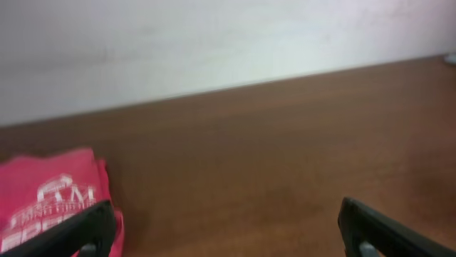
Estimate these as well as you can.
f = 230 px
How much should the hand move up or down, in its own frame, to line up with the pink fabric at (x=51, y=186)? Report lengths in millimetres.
down by 121
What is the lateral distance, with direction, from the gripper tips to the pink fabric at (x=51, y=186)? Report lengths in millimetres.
left by 225
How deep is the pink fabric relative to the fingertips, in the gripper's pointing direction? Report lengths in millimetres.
158
